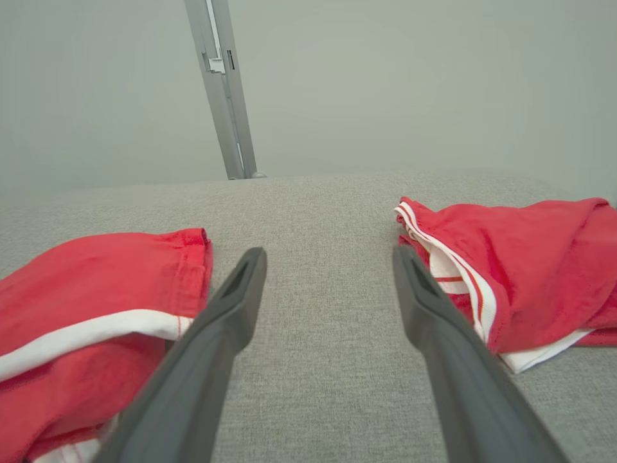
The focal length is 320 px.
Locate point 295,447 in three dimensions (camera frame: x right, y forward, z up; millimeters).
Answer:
(-6, 162, -110)

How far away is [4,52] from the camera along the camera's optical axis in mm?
626

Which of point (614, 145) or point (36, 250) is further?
point (614, 145)

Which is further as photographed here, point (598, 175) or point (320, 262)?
point (598, 175)

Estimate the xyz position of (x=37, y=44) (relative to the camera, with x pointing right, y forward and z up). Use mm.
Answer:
(-533, 616, 369)

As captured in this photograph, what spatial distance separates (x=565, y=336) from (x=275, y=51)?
2.099ft

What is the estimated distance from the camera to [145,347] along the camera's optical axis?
17.6 centimetres

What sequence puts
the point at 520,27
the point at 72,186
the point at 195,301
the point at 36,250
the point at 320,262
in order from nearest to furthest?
the point at 195,301 < the point at 320,262 < the point at 36,250 < the point at 520,27 < the point at 72,186

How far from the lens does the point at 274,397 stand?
0.182 meters

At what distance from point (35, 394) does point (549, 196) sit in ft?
1.542

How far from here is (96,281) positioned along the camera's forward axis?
195 mm

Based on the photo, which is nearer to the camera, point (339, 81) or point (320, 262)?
point (320, 262)

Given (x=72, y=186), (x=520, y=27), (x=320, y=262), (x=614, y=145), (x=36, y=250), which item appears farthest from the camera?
(x=72, y=186)

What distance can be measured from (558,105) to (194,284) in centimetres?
78.8

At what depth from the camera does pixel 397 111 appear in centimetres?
67.0

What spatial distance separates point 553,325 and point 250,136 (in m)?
0.663

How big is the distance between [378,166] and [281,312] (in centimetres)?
58.4

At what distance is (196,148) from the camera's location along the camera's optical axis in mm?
732

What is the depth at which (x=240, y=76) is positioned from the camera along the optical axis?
651 millimetres

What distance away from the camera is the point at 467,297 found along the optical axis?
19.9 centimetres

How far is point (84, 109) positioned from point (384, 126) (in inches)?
25.66

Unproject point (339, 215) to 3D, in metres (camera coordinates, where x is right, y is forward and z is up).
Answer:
(0.033, 0.331, 0.017)

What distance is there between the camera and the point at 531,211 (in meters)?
0.269
